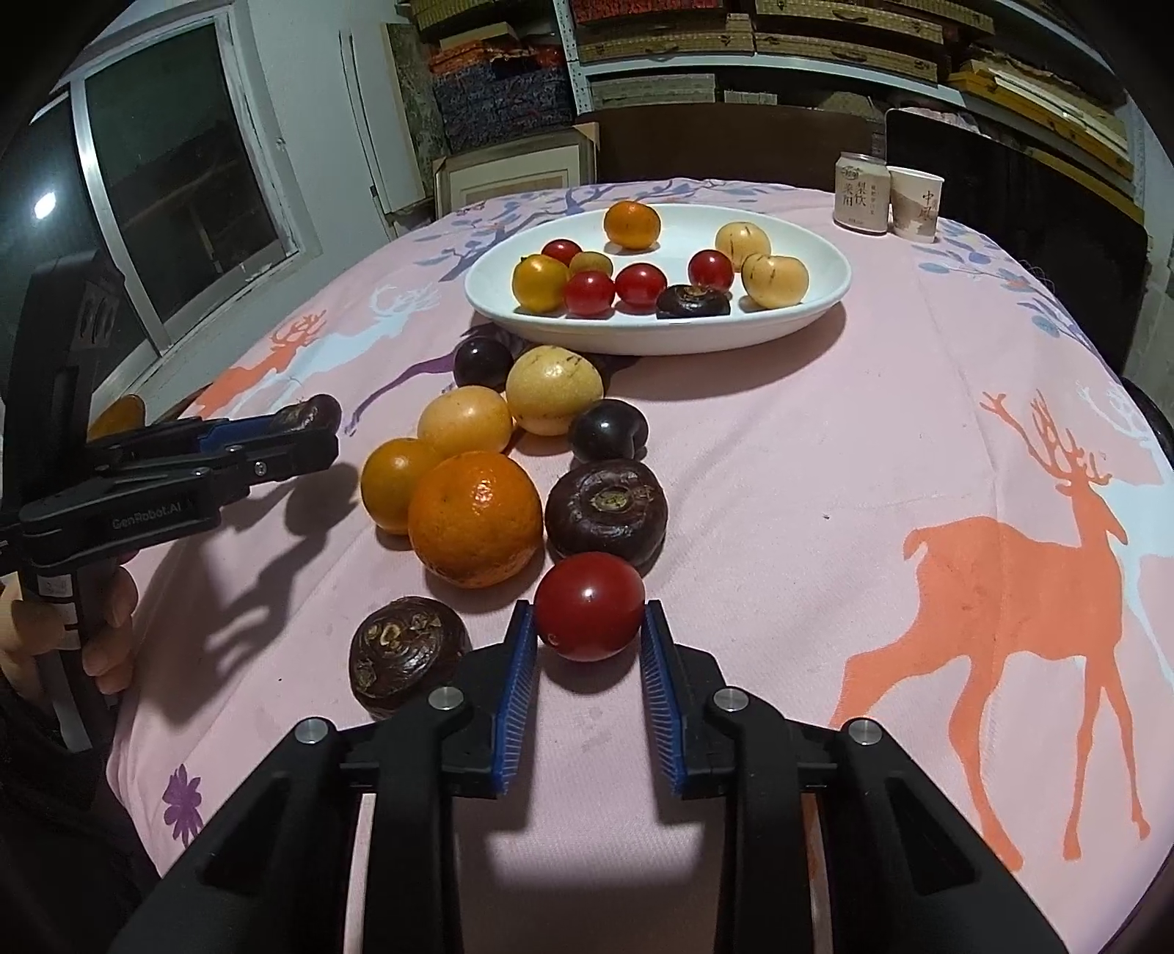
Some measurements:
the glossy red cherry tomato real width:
2.9 cm
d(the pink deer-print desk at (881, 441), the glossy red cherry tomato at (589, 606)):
15.0 cm
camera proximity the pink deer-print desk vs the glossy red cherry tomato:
the glossy red cherry tomato
